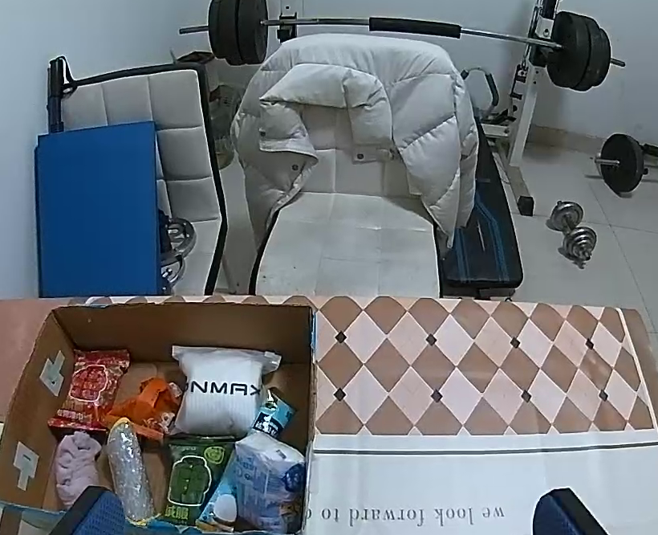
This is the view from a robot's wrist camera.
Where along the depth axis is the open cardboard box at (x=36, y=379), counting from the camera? 49.6 centimetres
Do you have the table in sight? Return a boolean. True
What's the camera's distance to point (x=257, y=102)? 113.9 centimetres
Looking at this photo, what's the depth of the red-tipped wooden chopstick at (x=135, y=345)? No red-tipped wooden chopstick visible
